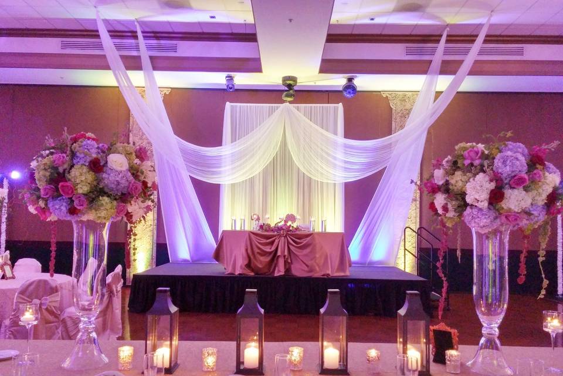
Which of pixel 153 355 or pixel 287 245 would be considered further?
pixel 287 245

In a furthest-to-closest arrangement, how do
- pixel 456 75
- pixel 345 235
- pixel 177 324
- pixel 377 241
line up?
pixel 345 235, pixel 377 241, pixel 456 75, pixel 177 324

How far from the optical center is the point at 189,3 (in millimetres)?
5777

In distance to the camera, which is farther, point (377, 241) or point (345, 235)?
point (345, 235)

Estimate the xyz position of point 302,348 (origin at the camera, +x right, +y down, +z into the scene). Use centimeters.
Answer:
(9, 66, 186)

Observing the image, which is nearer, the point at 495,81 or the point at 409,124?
the point at 409,124

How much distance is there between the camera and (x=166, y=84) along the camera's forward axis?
798 centimetres

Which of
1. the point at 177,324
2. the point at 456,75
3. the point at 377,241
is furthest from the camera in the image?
the point at 377,241

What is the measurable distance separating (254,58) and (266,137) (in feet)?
4.02

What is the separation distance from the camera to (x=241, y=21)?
6.40 meters

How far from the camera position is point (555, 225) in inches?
309

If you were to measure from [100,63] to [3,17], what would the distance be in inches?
54.1

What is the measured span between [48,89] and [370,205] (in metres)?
6.04

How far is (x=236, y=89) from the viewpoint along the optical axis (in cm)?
824

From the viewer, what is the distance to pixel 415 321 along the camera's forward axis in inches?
64.1

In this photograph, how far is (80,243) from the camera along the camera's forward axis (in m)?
1.82

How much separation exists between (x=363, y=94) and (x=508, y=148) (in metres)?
6.67

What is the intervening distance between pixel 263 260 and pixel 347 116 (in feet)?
11.7

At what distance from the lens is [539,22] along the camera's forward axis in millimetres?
6254

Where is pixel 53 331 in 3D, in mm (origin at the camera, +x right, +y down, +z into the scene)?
(-1868, 1168, 3678)

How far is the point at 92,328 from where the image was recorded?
71.1 inches

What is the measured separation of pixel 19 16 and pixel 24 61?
0.81m

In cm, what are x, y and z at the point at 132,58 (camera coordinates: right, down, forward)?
(-228, -198, 690)
